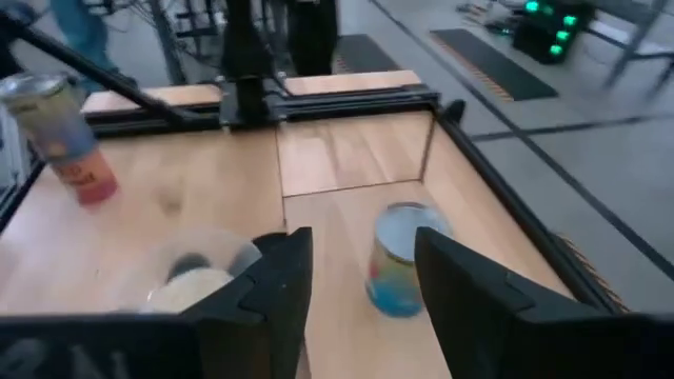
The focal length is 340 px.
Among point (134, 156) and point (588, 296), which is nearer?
point (588, 296)

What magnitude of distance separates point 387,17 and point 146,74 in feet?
9.567

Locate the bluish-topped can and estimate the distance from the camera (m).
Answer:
(400, 264), 0.297 m

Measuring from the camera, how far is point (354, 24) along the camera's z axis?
3908mm

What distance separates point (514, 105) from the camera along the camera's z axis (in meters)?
2.601

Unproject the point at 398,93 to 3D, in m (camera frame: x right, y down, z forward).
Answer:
(0.140, -0.212, 0.757)

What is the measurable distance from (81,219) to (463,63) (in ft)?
10.998

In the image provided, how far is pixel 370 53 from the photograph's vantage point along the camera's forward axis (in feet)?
10.829

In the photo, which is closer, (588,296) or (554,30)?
(588,296)

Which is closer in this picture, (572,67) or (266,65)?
(266,65)

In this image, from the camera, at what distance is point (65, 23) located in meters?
1.668

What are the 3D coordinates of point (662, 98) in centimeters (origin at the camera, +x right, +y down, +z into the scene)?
(261.7, -72.2, 270.7)

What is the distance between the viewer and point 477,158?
1.936ft

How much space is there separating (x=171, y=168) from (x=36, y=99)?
203 millimetres

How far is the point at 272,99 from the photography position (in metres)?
0.692

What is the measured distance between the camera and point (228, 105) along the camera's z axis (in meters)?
0.676

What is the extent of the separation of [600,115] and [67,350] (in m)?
3.250

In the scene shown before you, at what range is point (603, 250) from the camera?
5.185 feet
